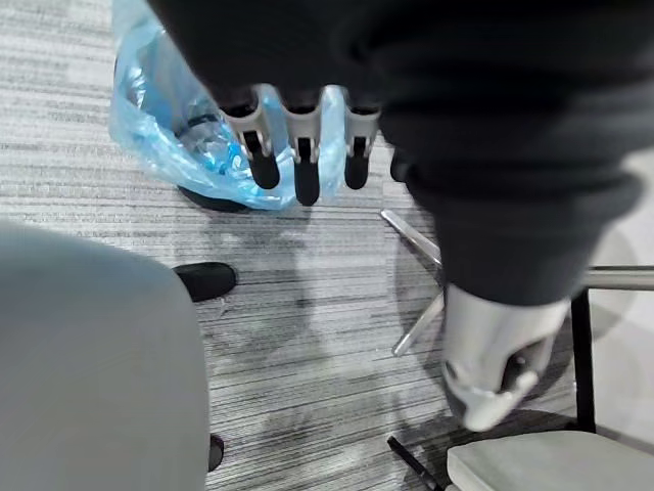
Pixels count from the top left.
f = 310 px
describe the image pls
A black and silver robot hand hangs over a streaky grey floor, with a bin lined with a blue plastic bag at the top left, a smooth grey surface at the left edge and part of a pale seat at the bottom right.
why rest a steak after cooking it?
Resting lets the juices settle so less runs out when you cut it.
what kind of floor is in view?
It's a grey floor with a streaky, striped pattern.
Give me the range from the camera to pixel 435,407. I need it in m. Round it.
0.73 m
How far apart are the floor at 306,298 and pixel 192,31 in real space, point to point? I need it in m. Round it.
0.58 m
